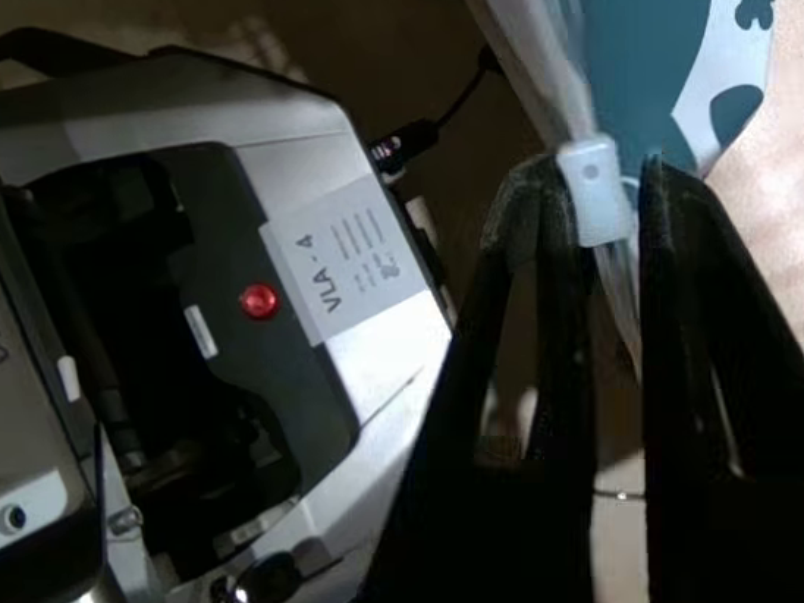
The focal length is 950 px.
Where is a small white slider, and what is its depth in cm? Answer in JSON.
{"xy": [597, 210], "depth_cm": 11.6}
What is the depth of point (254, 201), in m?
0.733
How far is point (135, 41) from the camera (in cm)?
102.2
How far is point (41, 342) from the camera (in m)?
0.417
